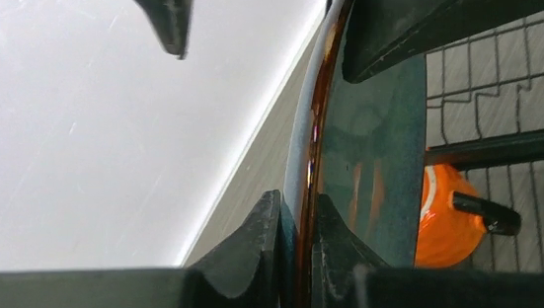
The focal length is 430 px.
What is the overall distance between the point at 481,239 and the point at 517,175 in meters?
0.07

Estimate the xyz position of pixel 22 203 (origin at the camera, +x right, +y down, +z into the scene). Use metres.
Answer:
(-0.281, 0.056, 0.500)

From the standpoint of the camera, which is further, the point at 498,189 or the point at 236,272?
the point at 498,189

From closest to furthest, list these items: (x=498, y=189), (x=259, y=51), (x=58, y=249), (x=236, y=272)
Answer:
(x=236, y=272)
(x=498, y=189)
(x=58, y=249)
(x=259, y=51)

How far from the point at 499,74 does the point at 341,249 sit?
38.9 centimetres

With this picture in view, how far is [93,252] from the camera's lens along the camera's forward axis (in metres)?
0.56

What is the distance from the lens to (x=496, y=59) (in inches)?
16.21

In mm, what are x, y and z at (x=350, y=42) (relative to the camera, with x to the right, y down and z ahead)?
(23, -32, 123)

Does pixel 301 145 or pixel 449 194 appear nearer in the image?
pixel 301 145

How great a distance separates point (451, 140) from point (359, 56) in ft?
1.09

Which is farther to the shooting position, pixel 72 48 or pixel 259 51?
pixel 259 51

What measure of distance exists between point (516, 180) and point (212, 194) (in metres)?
0.41

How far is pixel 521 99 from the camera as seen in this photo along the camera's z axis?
1.244ft

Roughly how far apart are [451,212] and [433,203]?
0.02 metres

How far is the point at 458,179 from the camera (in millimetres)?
310

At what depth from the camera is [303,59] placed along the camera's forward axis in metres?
0.62

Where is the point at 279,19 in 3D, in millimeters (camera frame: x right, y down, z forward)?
(13, -197, 621)

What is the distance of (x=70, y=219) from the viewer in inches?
21.14

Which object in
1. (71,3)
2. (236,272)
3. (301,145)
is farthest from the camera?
(71,3)

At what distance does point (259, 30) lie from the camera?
0.61m

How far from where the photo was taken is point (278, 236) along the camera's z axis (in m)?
0.11

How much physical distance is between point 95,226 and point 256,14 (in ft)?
1.16

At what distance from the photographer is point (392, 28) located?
9.8 cm
